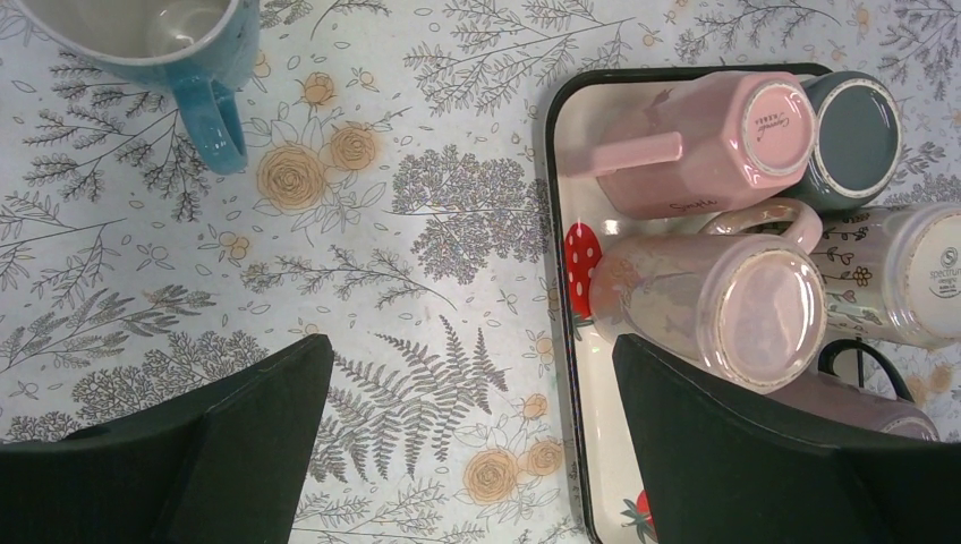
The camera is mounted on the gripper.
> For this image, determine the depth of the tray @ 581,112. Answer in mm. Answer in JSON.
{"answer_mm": 331}
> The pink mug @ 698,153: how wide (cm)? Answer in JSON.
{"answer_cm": 7.4}
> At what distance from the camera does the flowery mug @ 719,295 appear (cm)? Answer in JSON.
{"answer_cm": 23.9}
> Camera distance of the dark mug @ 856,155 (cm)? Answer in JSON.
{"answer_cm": 29.2}
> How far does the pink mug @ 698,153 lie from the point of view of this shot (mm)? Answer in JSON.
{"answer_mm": 252}
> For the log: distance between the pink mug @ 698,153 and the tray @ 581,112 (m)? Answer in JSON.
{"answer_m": 0.103}
